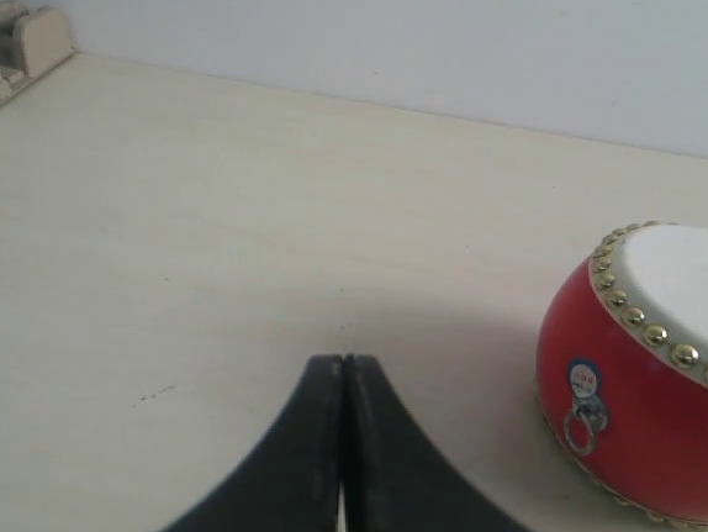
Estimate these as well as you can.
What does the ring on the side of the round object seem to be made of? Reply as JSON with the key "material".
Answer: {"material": "metal"}
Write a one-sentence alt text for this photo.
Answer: A red drum with a white top and gold studs sits on a pale tabletop, with dark gripper fingers at the bottom of the view.
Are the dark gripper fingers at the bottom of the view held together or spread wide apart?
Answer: Held together
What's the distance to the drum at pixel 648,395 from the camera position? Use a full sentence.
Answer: Seen from the camera, the drum at pixel 648,395 lies at a depth of 26.4cm.
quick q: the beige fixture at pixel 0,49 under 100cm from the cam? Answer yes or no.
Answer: yes
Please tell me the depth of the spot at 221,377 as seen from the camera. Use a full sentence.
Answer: The distance between the lens and the spot at 221,377 is 34.1cm.
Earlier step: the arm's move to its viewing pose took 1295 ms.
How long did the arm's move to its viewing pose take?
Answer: 1295 ms
